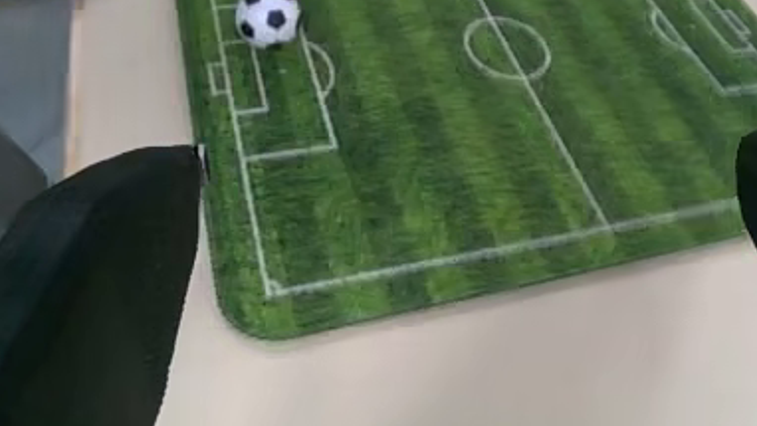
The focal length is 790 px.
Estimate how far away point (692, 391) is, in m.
0.206
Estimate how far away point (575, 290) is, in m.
0.225
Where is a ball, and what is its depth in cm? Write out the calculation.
Position in the image: (268, 14)
Endpoints: (236, 15), (300, 15)
Apparent size = 300 - 236 = 64 px
Real size: about 2.2 cm
Distance = focal length * real size / apparent size = 790 * 2.2 / 64 = 27.2 cm
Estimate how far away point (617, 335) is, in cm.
21.6
